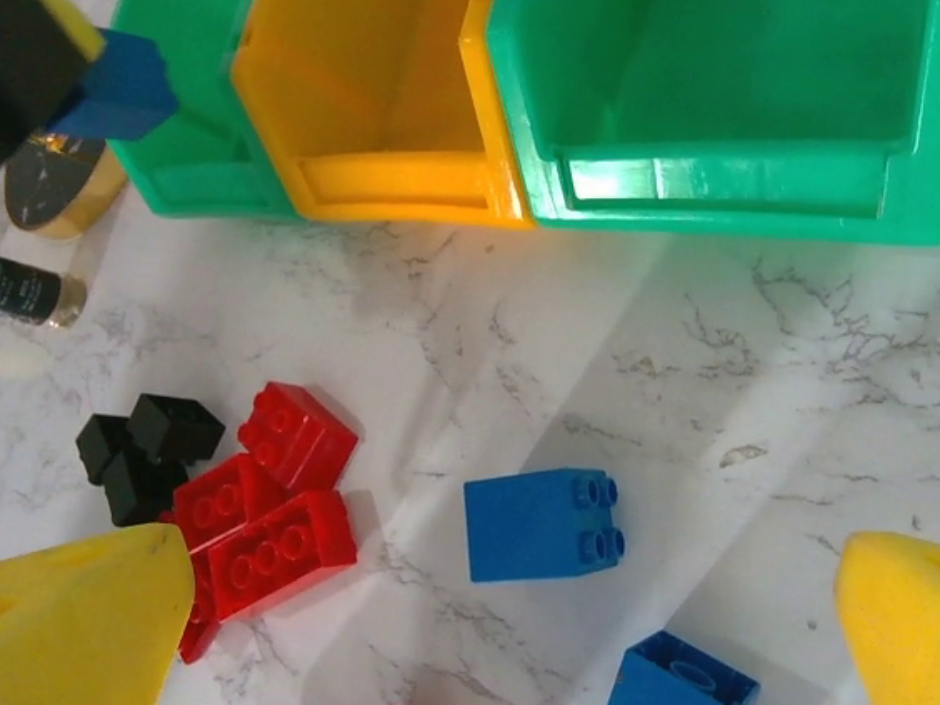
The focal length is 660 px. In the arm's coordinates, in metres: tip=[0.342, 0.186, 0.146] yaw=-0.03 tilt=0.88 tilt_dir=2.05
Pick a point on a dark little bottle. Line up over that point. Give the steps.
Dark little bottle: at (19, 292)
Spot straight below the gripper: (732, 543)
Error right in the picture ≈ -0.404 m
Error up in the picture ≈ 0.137 m
Picture right, in the arm's axes = (cos(yaw), sin(yaw)) = (cos(-0.03), sin(-0.03)) = (1.000, -0.030)
Picture up, in the arm's axes = (-sin(yaw), cos(yaw)) = (0.030, 1.000)
Move = error right * picture right + error up * picture up = -0.404 * (1.000, -0.030) + 0.137 * (0.030, 1.000) = (-0.400, 0.149) m
New position = tip + move = (0.342, 0.186) + (-0.400, 0.149) = (-0.058, 0.335) m
Distance to move = sqrt((-0.400)^2 + 0.149^2) = 0.427 m
Already lined up (within 0.02 m)? 0.427 >= 0.02, so no
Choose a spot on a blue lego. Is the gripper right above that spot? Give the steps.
Blue lego: at (544, 524)
Spot straight below the gripper: (732, 543)
Error right in the picture ≈ -0.048 m
Error up in the picture ≈ 0.006 m
Picture right, in the arm's axes = (cos(yaw), sin(yaw)) = (cos(-0.03), sin(-0.03)) = (1.000, -0.030)
Picture up, in the arm's axes = (-sin(yaw), cos(yaw)) = (0.030, 1.000)
Move = error right * picture right + error up * picture up = -0.048 * (1.000, -0.030) + 0.006 * (0.030, 1.000) = (-0.048, 0.007) m
New position = tip + move = (0.342, 0.186) + (-0.048, 0.007) = (0.294, 0.193) m
Distance to move = sqrt((-0.048)^2 + 0.007^2) = 0.049 m
Lined up (within 0.02 m)? 0.049 >= 0.02, so no
